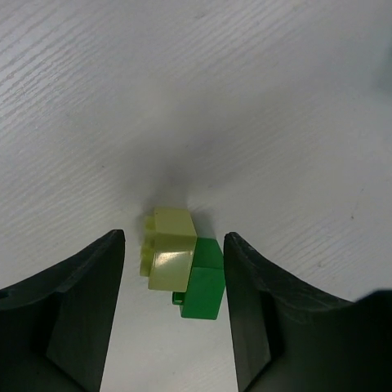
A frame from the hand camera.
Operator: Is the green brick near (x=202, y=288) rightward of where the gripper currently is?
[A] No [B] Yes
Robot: [B]
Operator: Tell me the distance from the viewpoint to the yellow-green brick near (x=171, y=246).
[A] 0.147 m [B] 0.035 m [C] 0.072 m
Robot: [A]
